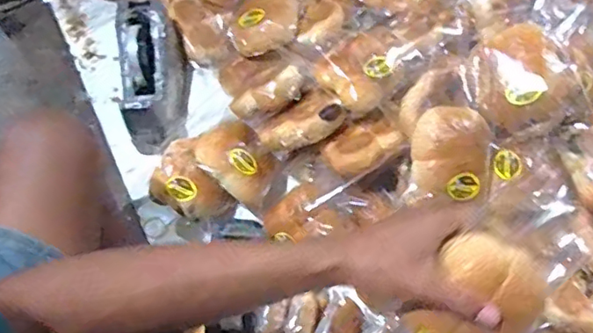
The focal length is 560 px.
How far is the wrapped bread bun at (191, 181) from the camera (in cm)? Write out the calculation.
Opposite edges: (172, 142), (224, 219)
Real size: about 12.9 cm
Apparent size = sqrt((224 - 172)^2 + (219 - 142)^2) = 93 px
Distance = focal length * real size / apparent size = 560 * 12.9 / 93 = 77.7 cm
